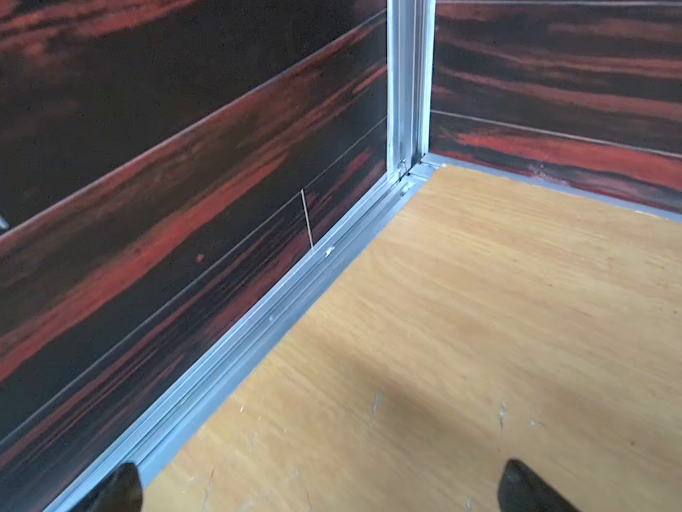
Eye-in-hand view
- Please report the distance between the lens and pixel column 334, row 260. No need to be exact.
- 15 inches
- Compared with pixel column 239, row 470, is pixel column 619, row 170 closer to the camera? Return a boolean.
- false
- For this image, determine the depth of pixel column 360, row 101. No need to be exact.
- 16 inches
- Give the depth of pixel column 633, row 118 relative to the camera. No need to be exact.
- 14 inches
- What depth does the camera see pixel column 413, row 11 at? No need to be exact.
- 16 inches
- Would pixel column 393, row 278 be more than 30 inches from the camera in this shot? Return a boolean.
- false
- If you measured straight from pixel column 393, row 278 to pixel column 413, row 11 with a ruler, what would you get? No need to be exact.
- 11 inches
